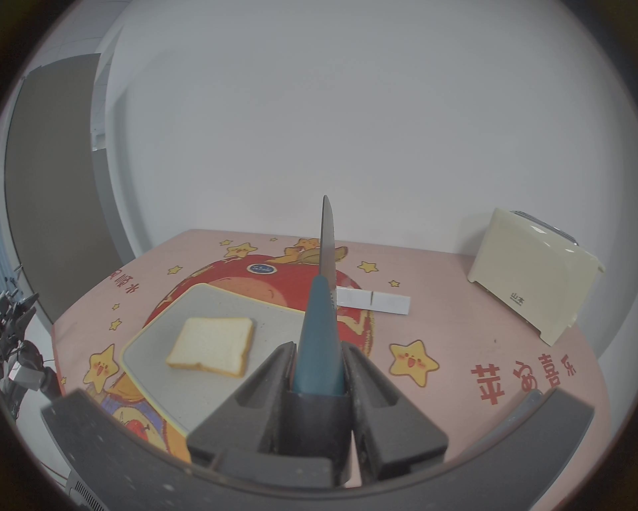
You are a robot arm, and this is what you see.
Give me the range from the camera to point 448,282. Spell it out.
two hundred ninety-one millimetres
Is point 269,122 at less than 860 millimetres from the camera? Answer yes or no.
yes
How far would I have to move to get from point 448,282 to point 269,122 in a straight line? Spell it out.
five hundred forty-four millimetres
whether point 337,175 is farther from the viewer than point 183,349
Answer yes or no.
yes
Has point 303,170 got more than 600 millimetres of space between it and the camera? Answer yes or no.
no
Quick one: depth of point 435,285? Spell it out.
two hundred eighty-six millimetres
